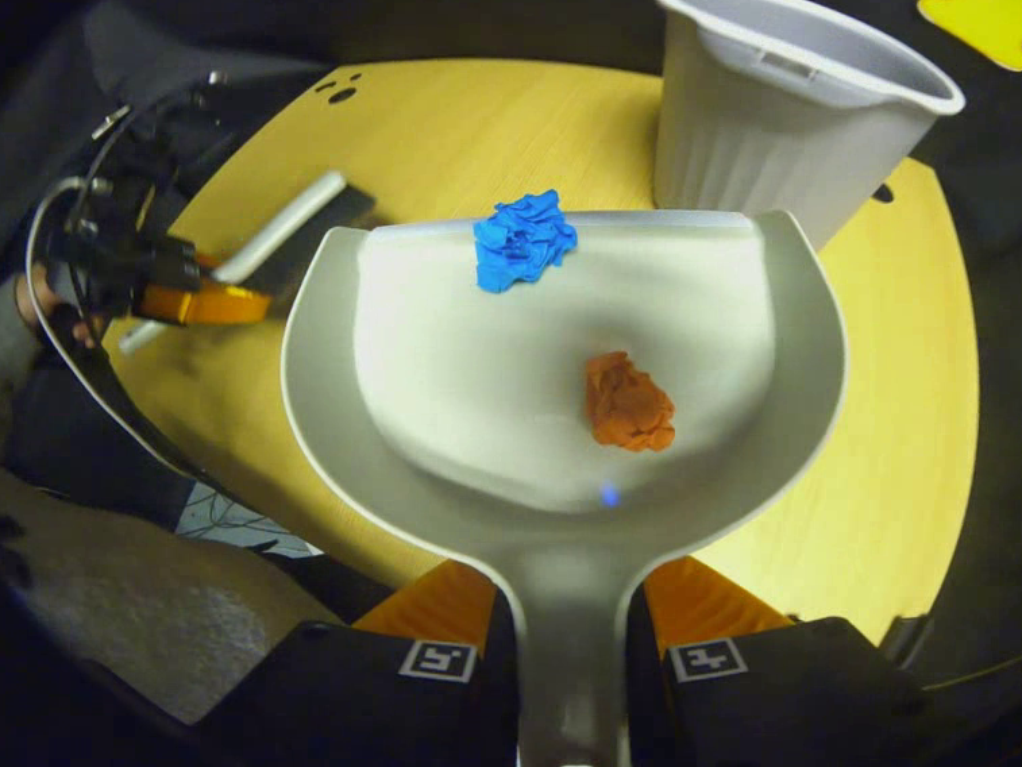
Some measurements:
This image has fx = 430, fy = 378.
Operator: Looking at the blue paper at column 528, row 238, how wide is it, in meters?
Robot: That'd be about 0.042 meters.
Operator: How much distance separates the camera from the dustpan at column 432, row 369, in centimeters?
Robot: That's 17.4 centimeters.
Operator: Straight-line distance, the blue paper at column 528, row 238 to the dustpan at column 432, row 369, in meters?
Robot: I get 0.074 meters.
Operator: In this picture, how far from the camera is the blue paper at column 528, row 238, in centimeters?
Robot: Close to 17.6 centimeters.
